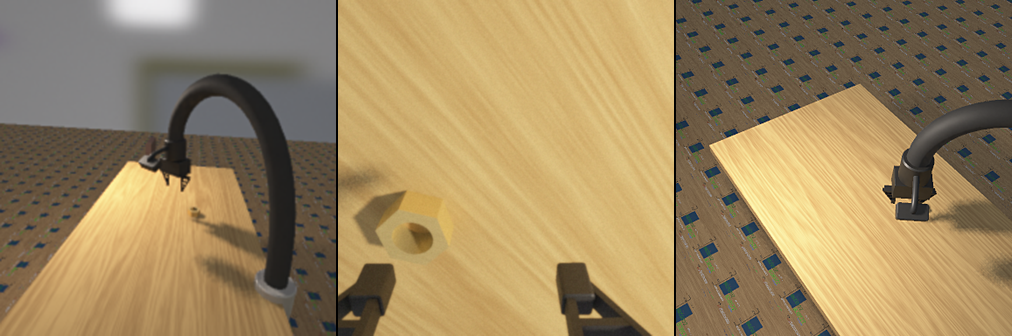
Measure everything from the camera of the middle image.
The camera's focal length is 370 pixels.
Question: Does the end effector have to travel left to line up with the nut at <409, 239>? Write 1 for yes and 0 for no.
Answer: 1

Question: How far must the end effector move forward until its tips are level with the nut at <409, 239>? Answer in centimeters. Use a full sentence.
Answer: The along-axis distance from the fingertips to the nut at <409, 239> works out to 9.3 cm.

